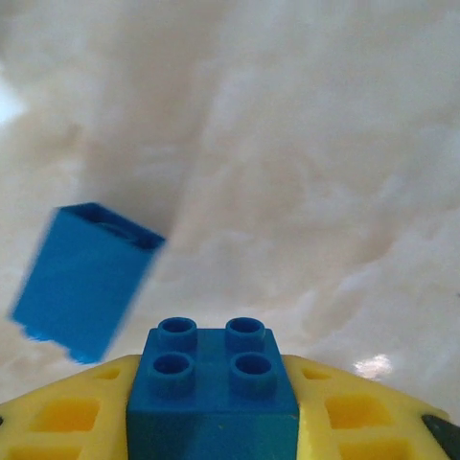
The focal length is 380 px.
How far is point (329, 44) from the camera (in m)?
0.127
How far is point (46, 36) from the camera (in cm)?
13.2
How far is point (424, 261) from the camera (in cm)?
13.5
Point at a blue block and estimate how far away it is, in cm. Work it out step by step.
Pixel: (213, 397)
Opposite edges: (132, 389), (291, 389)
Apparent size = 291 - 132 = 159 px
Actual size: about 3.1 cm
Depth = focal length * actual size / apparent size = 380 * 3.1 / 159 = 7.4 cm
